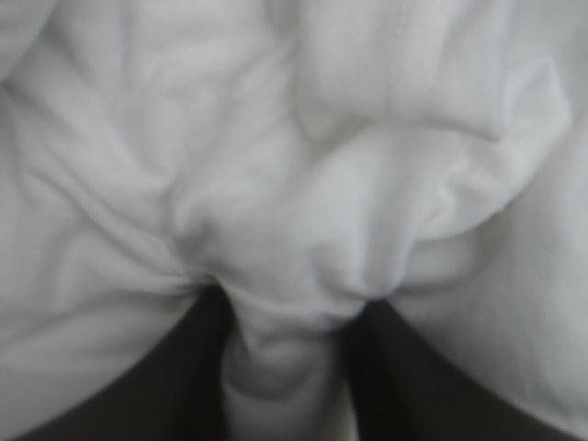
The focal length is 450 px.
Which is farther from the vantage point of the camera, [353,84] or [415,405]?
[353,84]

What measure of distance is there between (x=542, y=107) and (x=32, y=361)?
155 mm

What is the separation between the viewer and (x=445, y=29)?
0.326ft

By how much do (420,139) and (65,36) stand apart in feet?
0.291

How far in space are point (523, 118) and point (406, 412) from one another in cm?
8.4

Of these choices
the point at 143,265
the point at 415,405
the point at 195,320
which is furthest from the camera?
the point at 143,265

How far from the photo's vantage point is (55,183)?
12.2cm

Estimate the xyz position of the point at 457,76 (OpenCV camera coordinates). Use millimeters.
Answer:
(37, -27, 102)

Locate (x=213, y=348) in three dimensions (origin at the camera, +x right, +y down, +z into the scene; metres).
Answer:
(-0.016, 0.031, 0.092)

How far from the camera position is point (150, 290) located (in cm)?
12.9

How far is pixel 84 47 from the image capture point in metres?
0.105

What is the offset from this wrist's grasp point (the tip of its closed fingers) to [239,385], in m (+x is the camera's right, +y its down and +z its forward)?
(-0.015, 0.018, 0.000)

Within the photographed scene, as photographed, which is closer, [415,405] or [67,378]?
[415,405]

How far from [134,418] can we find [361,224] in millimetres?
71

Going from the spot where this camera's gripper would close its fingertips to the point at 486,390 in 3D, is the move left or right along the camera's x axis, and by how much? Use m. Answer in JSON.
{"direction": "right", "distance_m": 0.029}

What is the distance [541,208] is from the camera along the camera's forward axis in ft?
0.397

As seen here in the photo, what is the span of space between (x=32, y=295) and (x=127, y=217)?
0.036 m

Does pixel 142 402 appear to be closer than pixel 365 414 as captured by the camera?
Yes

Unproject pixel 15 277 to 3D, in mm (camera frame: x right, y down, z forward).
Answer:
(-76, 22, 128)

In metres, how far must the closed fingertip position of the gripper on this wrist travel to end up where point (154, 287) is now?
0.041

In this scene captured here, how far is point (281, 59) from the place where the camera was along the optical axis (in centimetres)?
11.4

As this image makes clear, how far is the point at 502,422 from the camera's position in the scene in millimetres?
62

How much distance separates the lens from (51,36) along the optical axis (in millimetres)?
103

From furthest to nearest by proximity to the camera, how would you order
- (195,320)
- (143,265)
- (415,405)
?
1. (143,265)
2. (195,320)
3. (415,405)

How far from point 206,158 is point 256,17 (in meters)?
0.037

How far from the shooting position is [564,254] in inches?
4.74
